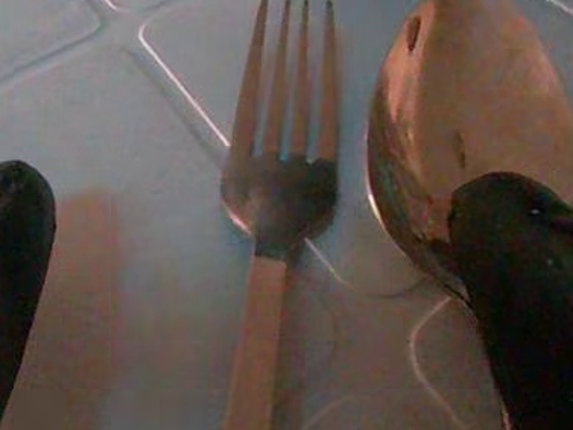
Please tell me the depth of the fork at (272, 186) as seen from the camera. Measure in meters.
The depth is 0.120 meters.
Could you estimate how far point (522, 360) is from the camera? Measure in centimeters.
8.4 centimeters, roughly.
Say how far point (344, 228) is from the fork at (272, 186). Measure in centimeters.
1.6 centimeters or so.
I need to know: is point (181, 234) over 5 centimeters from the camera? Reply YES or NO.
YES
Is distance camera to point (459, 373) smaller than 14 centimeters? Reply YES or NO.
YES
